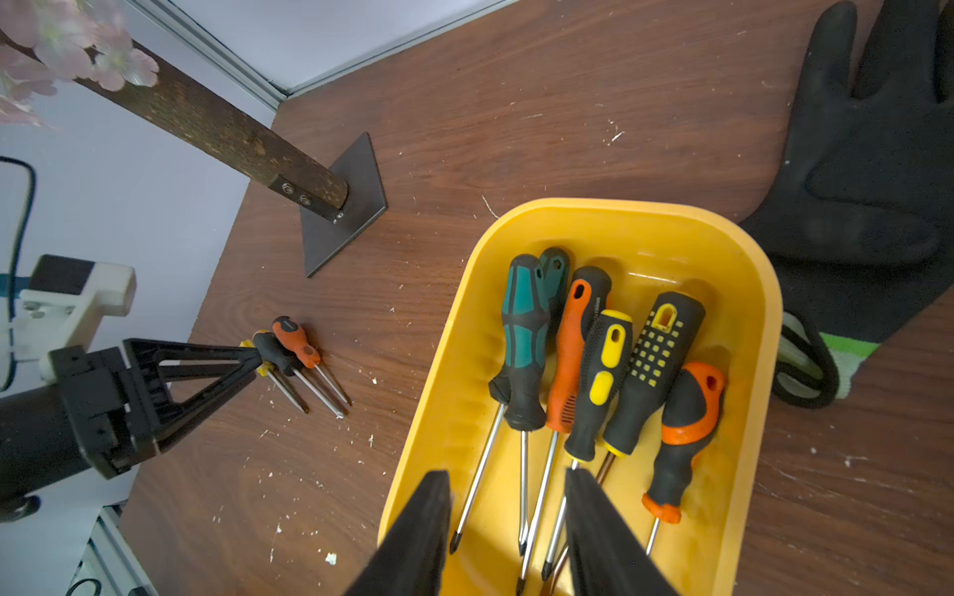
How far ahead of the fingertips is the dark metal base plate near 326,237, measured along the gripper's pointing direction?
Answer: approximately 367 mm
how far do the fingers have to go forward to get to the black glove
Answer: approximately 106 mm
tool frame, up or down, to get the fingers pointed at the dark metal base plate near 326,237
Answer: down
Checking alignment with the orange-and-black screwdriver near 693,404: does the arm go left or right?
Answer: right
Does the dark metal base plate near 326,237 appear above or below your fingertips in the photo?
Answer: above
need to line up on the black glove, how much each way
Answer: right: 176 mm, up: 46 mm
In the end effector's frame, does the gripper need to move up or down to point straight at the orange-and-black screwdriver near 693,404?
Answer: down
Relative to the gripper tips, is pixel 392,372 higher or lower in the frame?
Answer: higher
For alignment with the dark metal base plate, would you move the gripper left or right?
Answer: left
